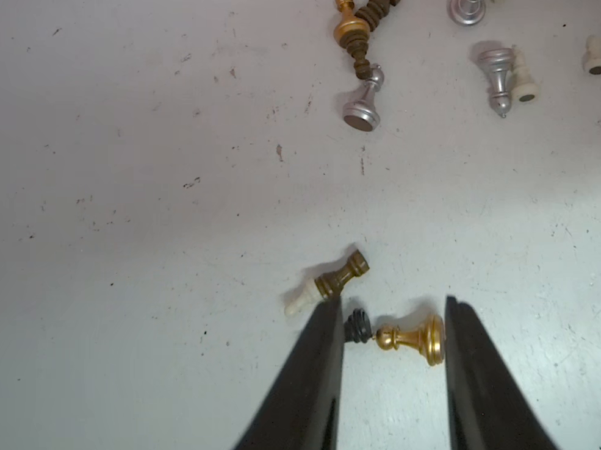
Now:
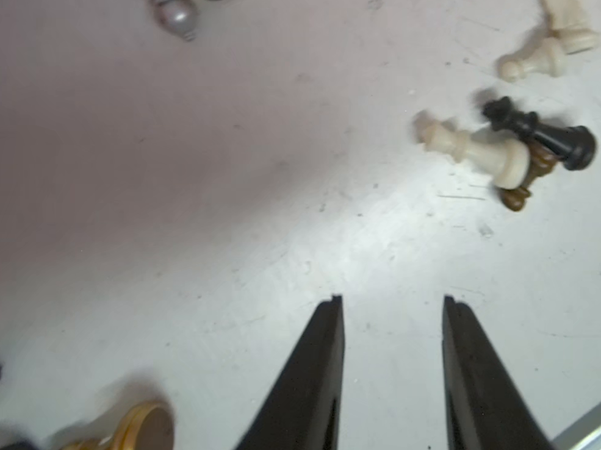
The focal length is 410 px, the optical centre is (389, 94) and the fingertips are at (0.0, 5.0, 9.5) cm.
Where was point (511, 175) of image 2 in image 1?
out of view
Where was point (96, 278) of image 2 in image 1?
[424, 230]
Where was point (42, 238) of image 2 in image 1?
[405, 198]
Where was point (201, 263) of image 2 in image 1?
[478, 243]
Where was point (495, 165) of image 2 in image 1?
out of view
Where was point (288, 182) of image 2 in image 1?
[535, 211]
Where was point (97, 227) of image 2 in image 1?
[432, 202]
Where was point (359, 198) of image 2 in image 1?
[576, 235]
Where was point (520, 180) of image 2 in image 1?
out of view
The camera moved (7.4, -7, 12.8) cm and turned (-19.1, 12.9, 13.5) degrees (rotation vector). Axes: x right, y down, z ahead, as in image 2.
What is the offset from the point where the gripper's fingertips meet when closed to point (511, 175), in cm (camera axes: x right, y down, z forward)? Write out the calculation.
Match in image 1: out of view, so can't triangulate
Estimated depth ≈ 15.7 cm
Right of the camera ≈ 4.7 cm
Down from the camera ≈ 2.9 cm
Offset = (right, down, depth) - fingertips = (4.7, 2.9, 15.7) - (0.0, 5.0, 9.5) = (4.7, -2.1, 6.2) cm
Between the fingers? no
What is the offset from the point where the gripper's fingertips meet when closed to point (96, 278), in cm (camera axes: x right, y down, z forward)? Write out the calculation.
Match in image 1: (424, 230)
Lens distortion: small
Corrected for the turn = (424, 230) rotated by (19.1, -12.9, -13.5) degrees = (345, 89)
Shift in x = 345 - 96 = 249 px
Pixels from centre = 345 - 389 = -44 px
Depth = (focal length · move right - pixels from centre · move ahead) / shift = (410 · 7.4 - (-44) · 12.8) / 249 = (3034 - (-563.2)) / 249 = 3597.2 / 249 = 14.4 cm
Right of the camera ≈ -10.3 cm
Down from the camera ≈ 6.1 cm
Offset = (right, down, depth) - fingertips = (-10.3, 6.1, 14.4) - (0.0, 5.0, 9.5) = (-10.3, 1.1, 4.9) cm
Between the fingers? no
